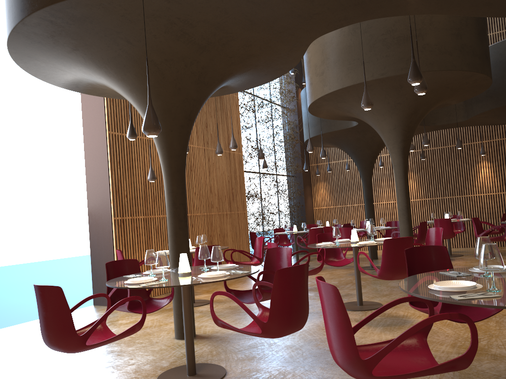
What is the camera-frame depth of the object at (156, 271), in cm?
525.5
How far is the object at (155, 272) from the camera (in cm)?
525.4
